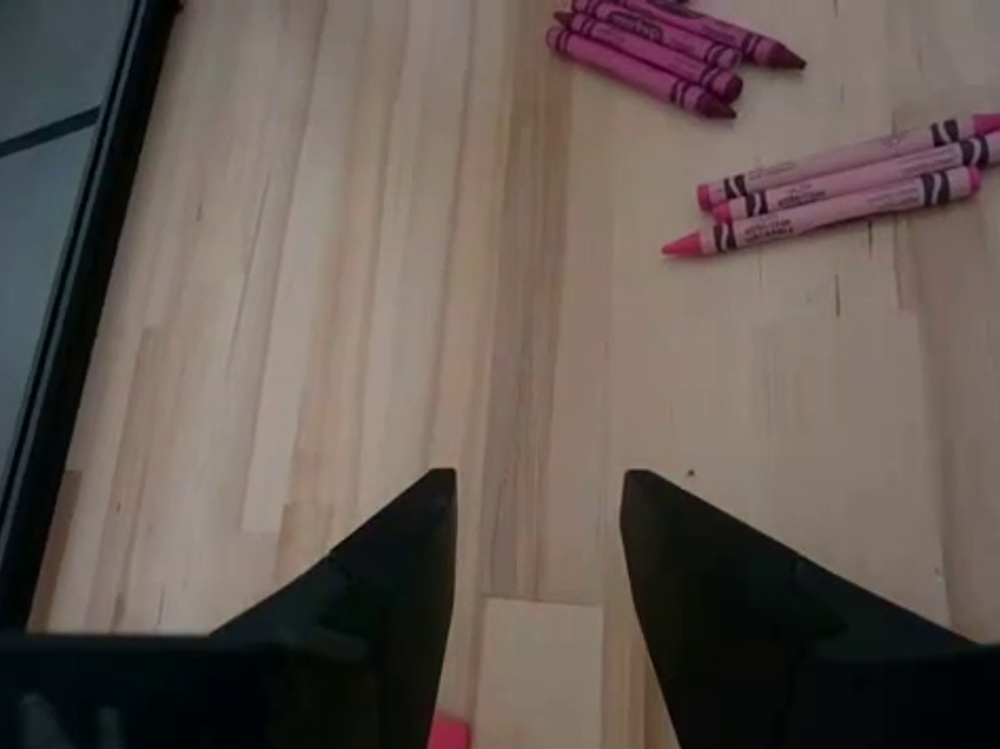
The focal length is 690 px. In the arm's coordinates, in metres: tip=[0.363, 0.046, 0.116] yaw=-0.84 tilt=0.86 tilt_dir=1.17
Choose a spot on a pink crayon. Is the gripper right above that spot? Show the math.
Pink crayon: pixel (988, 150)
Where the gripper would land: (690, 586)
Error right in the picture ≈ 0.103 m
Error up in the picture ≈ 0.116 m
Picture right, in the arm's axes = (cos(yaw), sin(yaw)) = (cos(-0.84), sin(-0.84)) = (0.667, -0.745)
Picture up, in the arm's axes = (-sin(yaw), cos(yaw)) = (0.745, 0.667)
Move = error right × picture right + error up × picture up = 0.103 × (0.667, -0.745) + 0.116 × (0.745, 0.667) = (0.155, 0.001) m
Goal = tip + move = (0.363, 0.046) + (0.155, 0.001) = (0.518, 0.047) m
Length of the move = √(0.155² + 0.001²) = 0.155 m
Lined up (within 0.02 m)? 0.155 ≥ 0.02, so no
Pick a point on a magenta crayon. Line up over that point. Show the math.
Magenta crayon: pixel (950, 186)
Where the gripper would land: (690, 586)
Error right in the picture ≈ 0.091 m
Error up in the picture ≈ 0.108 m
Picture right, in the arm's axes = (cos(yaw), sin(yaw)) = (cos(-0.84), sin(-0.84)) = (0.667, -0.745)
Picture up, in the arm's axes = (-sin(yaw), cos(yaw)) = (0.745, 0.667)
Move = error right × picture right + error up × picture up = 0.091 × (0.667, -0.745) + 0.108 × (0.745, 0.667) = (0.141, 0.004) m
Goal = tip + move = (0.363, 0.046) + (0.141, 0.004) = (0.504, 0.050) m
Length of the move = √(0.141² + 0.004²) = 0.141 m
Lined up before the move (within 0.02 m)? 0.141 ≥ 0.02, so no
